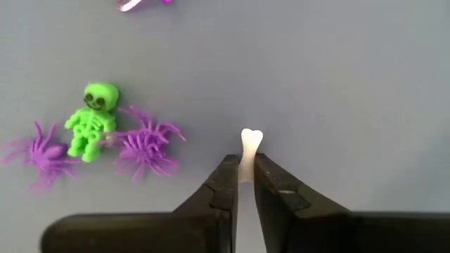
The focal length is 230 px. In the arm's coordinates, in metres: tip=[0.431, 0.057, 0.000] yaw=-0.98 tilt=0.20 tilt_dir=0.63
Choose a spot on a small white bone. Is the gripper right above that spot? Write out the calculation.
Small white bone: pixel (250, 135)
Where the gripper would land: (247, 165)
Offset right in the image ≈ 0.001 m
Offset up in the image ≈ 0.015 m
Image right, in the arm's axes = (cos(yaw), sin(yaw)) = (cos(-0.98), sin(-0.98)) = (0.557, -0.830)
Image up, in the arm's axes = (-sin(yaw), cos(yaw)) = (0.830, 0.557)
Move = offset right × image right + offset up × image up = 0.001 × (0.557, -0.830) + 0.015 × (0.830, 0.557) = (0.013, 0.008) m
Target = tip + move = (0.431, 0.057) + (0.013, 0.008) = (0.444, 0.065) m
Length of the move = √(0.013² + 0.008²) = 0.015 m
Lined up (within 0.02 m)? 0.015 < 0.02, so yes
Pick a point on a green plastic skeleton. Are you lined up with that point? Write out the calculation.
Green plastic skeleton: pixel (91, 122)
Where the gripper would land: (247, 165)
Offset right in the image ≈ -0.065 m
Offset up in the image ≈ 0.023 m
Image right, in the arm's axes = (cos(yaw), sin(yaw)) = (cos(-0.98), sin(-0.98)) = (0.557, -0.830)
Image up, in the arm's axes = (-sin(yaw), cos(yaw)) = (0.830, 0.557)
Move = offset right × image right + offset up × image up = -0.065 × (0.557, -0.830) + 0.023 × (0.830, 0.557) = (-0.017, 0.067) m
Target = tip + move = (0.431, 0.057) + (-0.017, 0.067) = (0.414, 0.124) m
Length of the move = √((-0.017)² + 0.067²) = 0.069 m
Lined up (within 0.02 m)? 0.069 ≥ 0.02, so no
